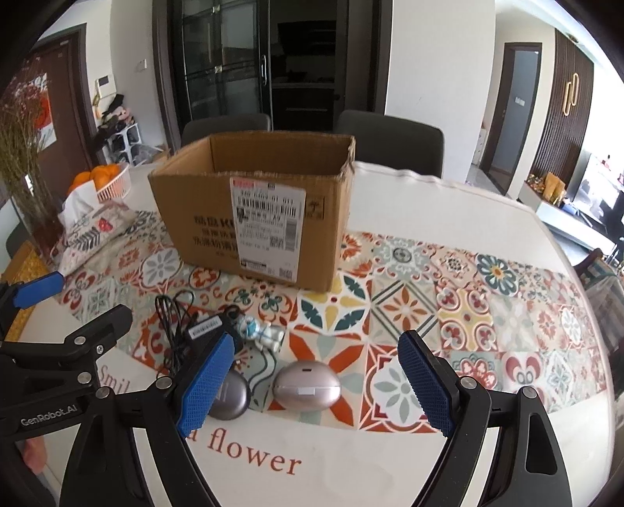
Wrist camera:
The spot at pixel <443, 206> appears at a camera distance of 0.459 m.
The camera is separated from the spot at pixel <184, 96> by 1.239 m.
The spot at pixel <421, 245> appears at a camera distance of 0.367 m.
